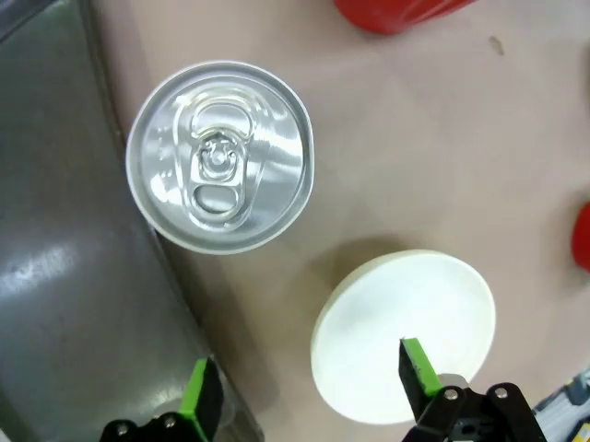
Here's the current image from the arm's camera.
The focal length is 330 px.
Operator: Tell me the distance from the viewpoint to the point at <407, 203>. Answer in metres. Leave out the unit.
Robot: 0.203
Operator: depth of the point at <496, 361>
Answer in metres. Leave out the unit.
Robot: 0.238
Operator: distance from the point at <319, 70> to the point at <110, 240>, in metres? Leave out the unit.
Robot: 0.167
